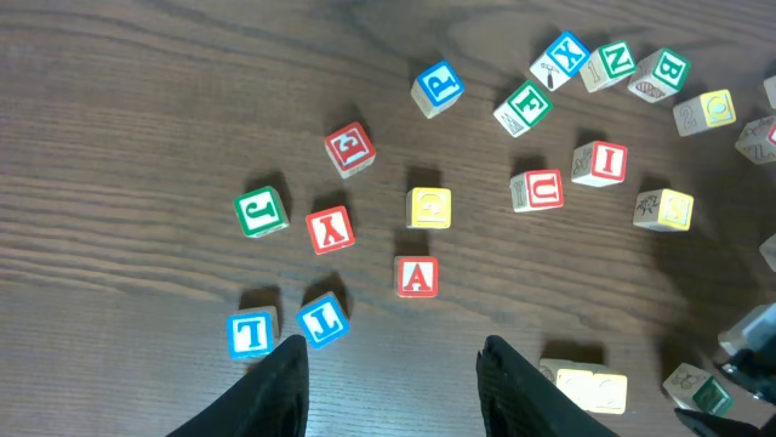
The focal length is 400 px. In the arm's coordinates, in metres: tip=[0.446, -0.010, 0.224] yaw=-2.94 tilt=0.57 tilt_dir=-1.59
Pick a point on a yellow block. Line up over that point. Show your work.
Yellow block: at (432, 199)
Going straight down, the gripper lands at: (349, 287)
Offset right in the image ≈ 0.060 m
Offset up in the image ≈ 0.070 m
Image right, in the arm's axes = (cos(yaw), sin(yaw)) = (cos(-2.94), sin(-2.94)) = (-0.980, -0.200)
Image up, in the arm's axes = (-sin(yaw), cos(yaw)) = (0.200, -0.980)
Move = offset right × image right + offset up × image up = 0.060 × (-0.980, -0.200) + 0.070 × (0.200, -0.980) = (-0.045, -0.081) m
New position = tip + move = (0.446, -0.010) + (-0.045, -0.081) = (0.401, -0.091) m
Length of the move = √((-0.045)² + (-0.081)²) = 0.093 m
Lined up already (within 0.02 m)? 0.093 ≥ 0.02, so no
